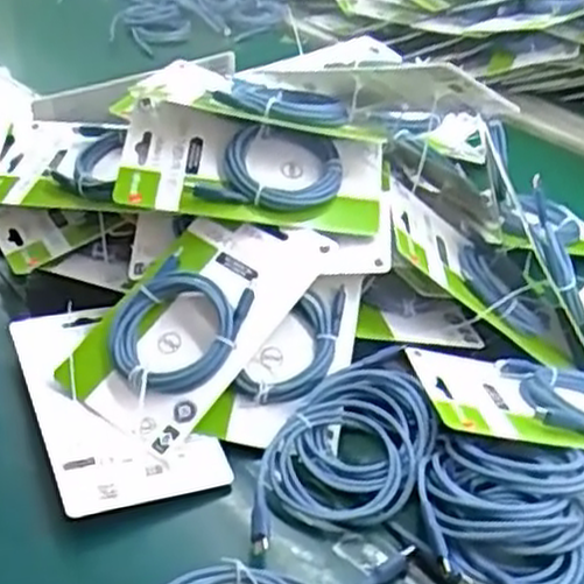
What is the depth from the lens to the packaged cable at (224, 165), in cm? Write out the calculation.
Edges: (121, 151), (380, 185)
Real size across the view ≈ 18.1 cm
Size in the image = sqrt((380 - 121)^2 + (185 - 151)^2) = 261 px
Focal length ≈ 890 px
Depth = focal length * real size / size in the image = 890 * 18.1 / 261 = 61.7 cm
